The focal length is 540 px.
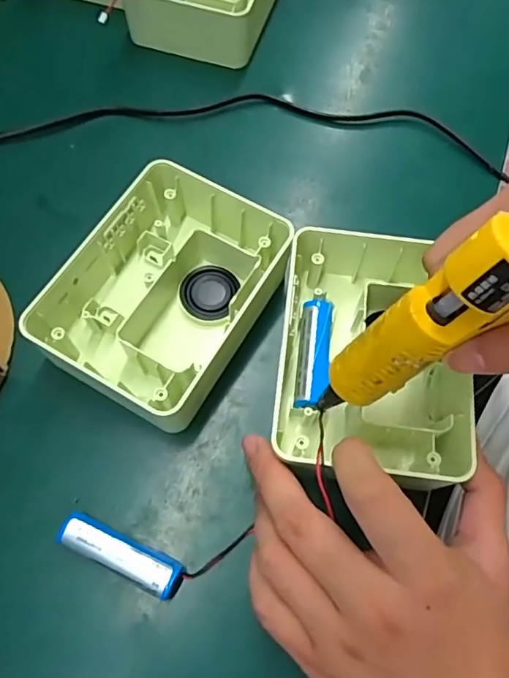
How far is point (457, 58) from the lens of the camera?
1.487 ft

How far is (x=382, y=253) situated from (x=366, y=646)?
233 mm

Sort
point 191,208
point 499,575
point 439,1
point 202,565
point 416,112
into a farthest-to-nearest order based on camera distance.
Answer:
point 439,1 > point 416,112 > point 191,208 > point 202,565 > point 499,575

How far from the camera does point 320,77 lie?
0.43 m

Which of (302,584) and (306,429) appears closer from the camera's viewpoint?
(302,584)

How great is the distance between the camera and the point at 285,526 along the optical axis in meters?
0.25

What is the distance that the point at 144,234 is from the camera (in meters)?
0.36

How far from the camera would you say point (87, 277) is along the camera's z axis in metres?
0.33

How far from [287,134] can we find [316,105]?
3.6 cm

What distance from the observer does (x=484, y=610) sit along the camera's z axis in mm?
242

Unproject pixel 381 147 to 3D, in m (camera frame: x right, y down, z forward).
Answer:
(0.096, -0.146, 0.408)

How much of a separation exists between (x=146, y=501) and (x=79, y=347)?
104 millimetres

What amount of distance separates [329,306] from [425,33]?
0.29m

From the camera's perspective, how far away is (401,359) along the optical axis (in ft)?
0.78

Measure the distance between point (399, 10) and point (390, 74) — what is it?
7.6cm

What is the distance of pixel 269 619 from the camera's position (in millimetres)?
253

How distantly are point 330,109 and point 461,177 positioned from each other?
0.371 ft

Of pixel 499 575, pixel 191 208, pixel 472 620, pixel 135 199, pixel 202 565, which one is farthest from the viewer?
pixel 191 208

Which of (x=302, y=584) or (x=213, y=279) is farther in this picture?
(x=213, y=279)

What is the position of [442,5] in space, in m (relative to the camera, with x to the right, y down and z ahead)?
(0.170, -0.302, 0.485)

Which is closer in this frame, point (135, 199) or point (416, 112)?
point (135, 199)

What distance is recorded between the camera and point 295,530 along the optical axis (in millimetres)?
242

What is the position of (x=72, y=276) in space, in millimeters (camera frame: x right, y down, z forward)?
(-109, -37, 321)
